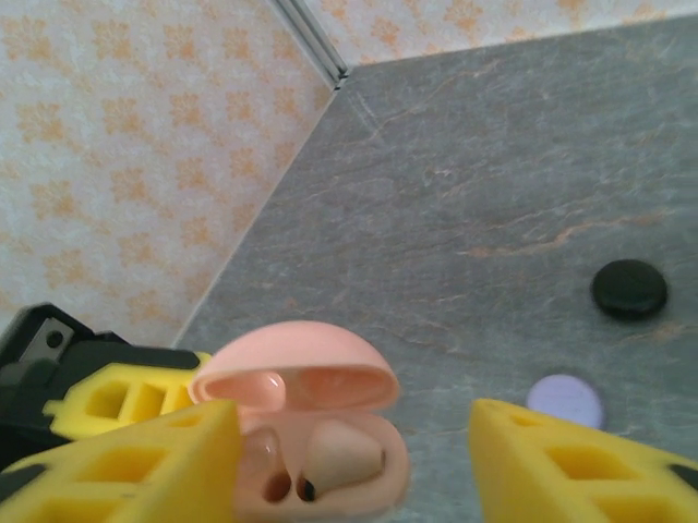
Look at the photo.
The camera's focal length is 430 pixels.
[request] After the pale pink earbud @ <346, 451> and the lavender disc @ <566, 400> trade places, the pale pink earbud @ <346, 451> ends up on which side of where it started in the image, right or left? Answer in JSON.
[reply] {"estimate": "right"}
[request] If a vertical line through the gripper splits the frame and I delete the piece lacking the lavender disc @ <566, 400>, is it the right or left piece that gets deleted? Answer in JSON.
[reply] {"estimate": "left"}
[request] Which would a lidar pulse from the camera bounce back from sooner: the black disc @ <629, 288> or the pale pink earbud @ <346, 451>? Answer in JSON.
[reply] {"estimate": "the pale pink earbud"}
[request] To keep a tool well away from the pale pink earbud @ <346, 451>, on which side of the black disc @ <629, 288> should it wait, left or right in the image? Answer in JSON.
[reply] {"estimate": "right"}
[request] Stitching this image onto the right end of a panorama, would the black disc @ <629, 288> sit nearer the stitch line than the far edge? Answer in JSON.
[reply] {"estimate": "no"}
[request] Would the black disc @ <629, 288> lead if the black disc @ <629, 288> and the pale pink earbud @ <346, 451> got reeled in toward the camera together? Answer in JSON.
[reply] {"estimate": "no"}
